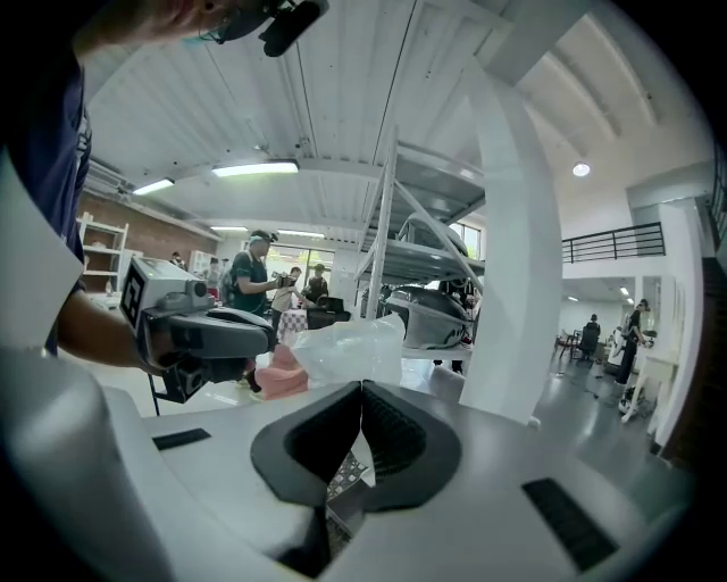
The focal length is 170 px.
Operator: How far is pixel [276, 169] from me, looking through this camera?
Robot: 1.6 metres
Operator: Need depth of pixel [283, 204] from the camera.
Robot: 3.0 metres
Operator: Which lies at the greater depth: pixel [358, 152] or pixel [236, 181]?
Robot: pixel [236, 181]
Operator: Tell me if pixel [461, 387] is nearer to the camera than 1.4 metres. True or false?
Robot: true
